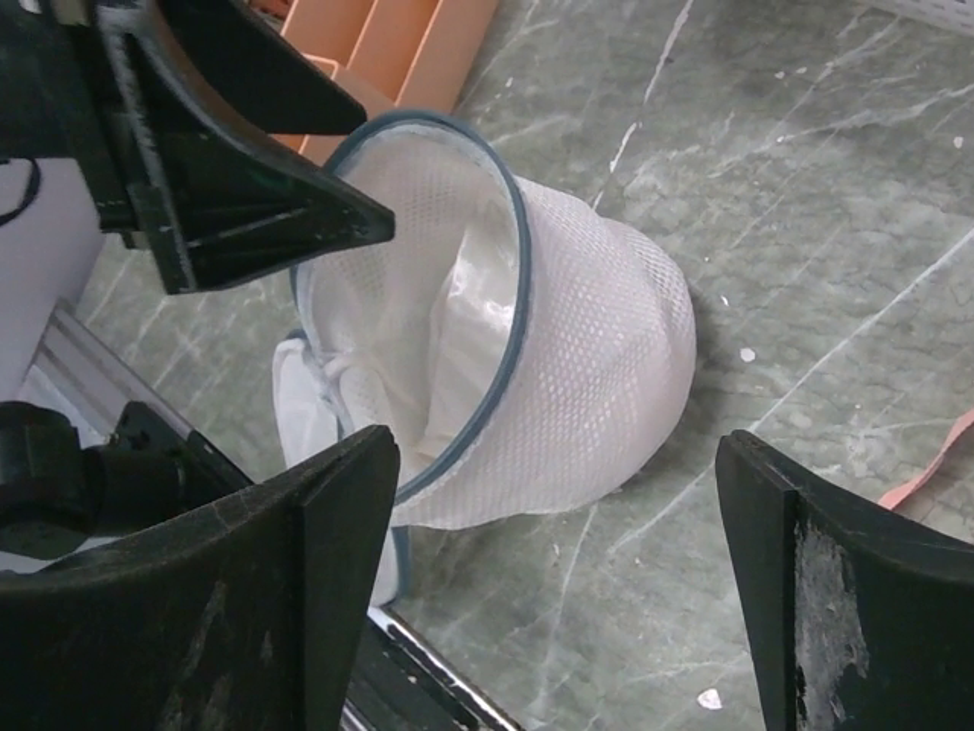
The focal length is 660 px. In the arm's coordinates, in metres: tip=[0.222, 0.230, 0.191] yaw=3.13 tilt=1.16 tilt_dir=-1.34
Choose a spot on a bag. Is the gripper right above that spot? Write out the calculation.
Bag: pixel (563, 349)
Going straight down, the gripper lands at: (755, 481)
Gap right in the picture ~ -0.037 m
Gap up in the picture ~ 0.042 m
Picture right, in the arm's axes = (cos(yaw), sin(yaw)) = (cos(3.13), sin(3.13)) = (-1.000, 0.012)
Picture up, in the arm's axes = (-sin(yaw), cos(yaw)) = (-0.012, -1.000)
Move = gap right * picture right + gap up * picture up = -0.037 * (-1.000, 0.012) + 0.042 * (-0.012, -1.000) = (0.036, -0.042) m
Goal = tip + move = (0.222, 0.230) + (0.036, -0.042) = (0.258, 0.188) m
Distance to move = sqrt(0.036**2 + (-0.042)**2) = 0.055 m
Lined up (within 0.02 m)? 0.055 >= 0.02, so no
